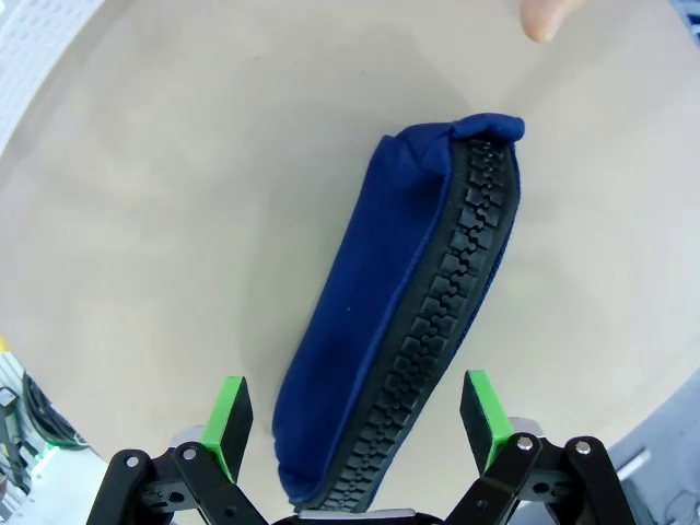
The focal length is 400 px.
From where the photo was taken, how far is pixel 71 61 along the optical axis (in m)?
0.201

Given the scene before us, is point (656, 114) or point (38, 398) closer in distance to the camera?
point (656, 114)

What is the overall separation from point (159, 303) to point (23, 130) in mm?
180

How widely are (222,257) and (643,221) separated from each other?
268 mm

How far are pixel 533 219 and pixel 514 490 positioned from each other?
172mm

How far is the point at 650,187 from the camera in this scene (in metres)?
0.201

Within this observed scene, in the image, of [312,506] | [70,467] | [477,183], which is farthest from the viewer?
[70,467]

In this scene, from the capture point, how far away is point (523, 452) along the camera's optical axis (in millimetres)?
89

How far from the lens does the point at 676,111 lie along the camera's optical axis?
18.4cm

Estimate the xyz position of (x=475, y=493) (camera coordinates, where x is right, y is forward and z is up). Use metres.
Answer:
(0.028, 0.077, -0.050)

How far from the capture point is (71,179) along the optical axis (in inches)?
8.82

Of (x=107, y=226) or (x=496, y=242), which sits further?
(x=107, y=226)

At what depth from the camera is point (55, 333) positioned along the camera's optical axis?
259 mm

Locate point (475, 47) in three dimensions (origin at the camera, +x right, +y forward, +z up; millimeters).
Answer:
(69, 189, 123)

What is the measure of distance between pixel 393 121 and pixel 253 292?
0.128 metres

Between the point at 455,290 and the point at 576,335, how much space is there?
15.3cm

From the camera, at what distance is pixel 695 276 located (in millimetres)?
213

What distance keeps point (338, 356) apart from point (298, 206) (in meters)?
0.085

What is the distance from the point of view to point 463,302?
133 millimetres

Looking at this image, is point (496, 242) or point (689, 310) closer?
point (496, 242)

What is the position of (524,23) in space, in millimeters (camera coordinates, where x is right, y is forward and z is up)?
(99, 181, 140)

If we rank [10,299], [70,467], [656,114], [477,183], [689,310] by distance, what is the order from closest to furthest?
[477,183], [656,114], [689,310], [10,299], [70,467]

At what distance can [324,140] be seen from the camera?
0.209 m
